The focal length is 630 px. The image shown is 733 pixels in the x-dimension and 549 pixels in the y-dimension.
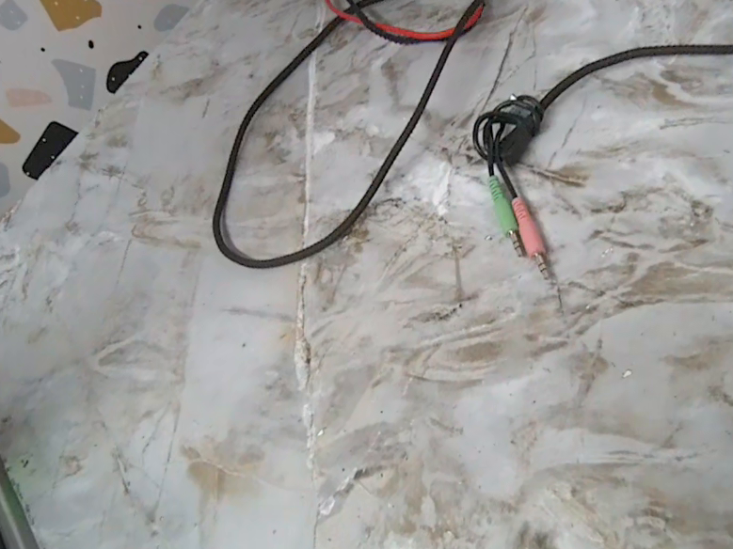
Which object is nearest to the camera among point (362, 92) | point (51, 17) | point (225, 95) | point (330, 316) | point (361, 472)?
point (361, 472)

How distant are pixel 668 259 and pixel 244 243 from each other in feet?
0.861

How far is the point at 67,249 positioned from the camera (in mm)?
528

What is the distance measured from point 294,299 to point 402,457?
0.399ft

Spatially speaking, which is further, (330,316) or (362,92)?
(362,92)

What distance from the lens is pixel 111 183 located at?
0.540m

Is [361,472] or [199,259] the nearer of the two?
[361,472]

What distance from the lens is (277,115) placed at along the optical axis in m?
0.473

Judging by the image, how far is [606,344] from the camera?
0.263 meters

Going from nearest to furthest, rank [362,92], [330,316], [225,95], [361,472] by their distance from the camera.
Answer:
[361,472] → [330,316] → [362,92] → [225,95]

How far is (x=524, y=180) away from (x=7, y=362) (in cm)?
38.5

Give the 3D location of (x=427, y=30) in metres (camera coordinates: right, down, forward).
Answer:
(0.045, -0.150, 0.432)

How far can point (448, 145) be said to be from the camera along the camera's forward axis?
0.372 m

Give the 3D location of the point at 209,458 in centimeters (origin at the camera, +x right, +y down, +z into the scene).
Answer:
(-8.0, 9.4, 35.5)

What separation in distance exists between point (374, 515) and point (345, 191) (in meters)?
0.188

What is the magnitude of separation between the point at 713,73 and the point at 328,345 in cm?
23.8

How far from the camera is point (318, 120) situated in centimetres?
44.5

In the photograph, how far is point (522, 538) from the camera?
245 mm

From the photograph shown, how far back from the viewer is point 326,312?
0.360 meters

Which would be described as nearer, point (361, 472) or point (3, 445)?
point (361, 472)

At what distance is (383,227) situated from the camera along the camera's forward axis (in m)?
0.368

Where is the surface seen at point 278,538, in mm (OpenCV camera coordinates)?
(-40, 119, 308)

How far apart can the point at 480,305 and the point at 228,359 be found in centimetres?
15.6
